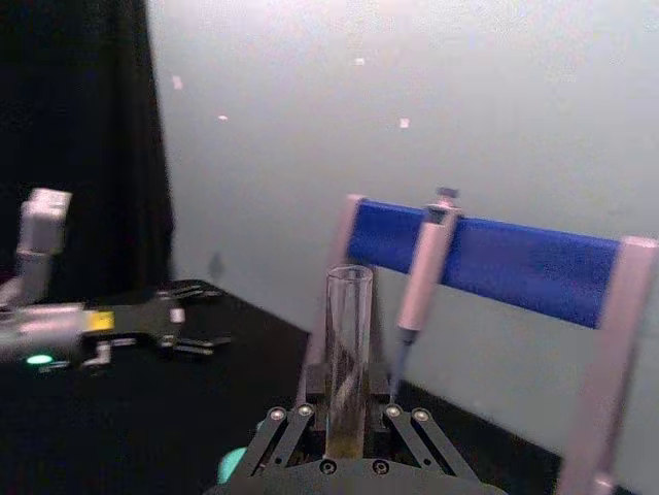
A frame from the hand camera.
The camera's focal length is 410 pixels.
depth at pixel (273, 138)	712 mm
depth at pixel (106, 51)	923 mm
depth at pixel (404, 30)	506 mm
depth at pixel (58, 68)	877 mm
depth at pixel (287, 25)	644 mm
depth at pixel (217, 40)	778 mm
